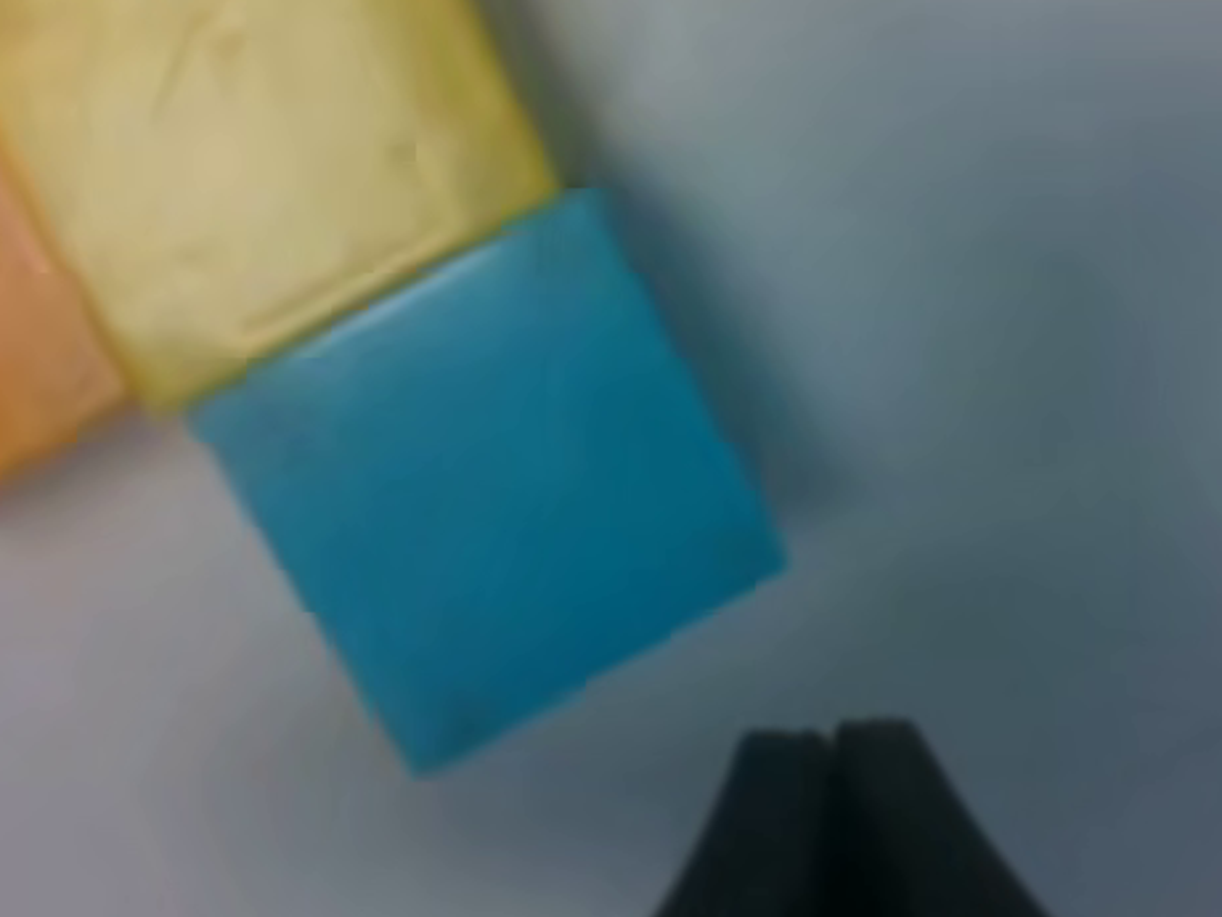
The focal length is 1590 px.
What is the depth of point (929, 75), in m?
0.18
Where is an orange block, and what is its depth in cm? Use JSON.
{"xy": [9, 372], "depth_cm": 14.2}
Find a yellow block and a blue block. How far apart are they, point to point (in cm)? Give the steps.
Yellow block: at (234, 70), depth: about 13.6 cm
Blue block: at (486, 473), depth: about 14.4 cm
Gap across the image: about 4.0 cm
Depth gap = 14.4 - 13.6 = 0.8 cm
Straight-line distance = sqrt(gap across the image^2 + depth gap^2) = sqrt(4.0^2 + 0.8^2) = 4.1 cm
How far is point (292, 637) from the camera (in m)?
0.18
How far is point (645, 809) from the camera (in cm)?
19.0
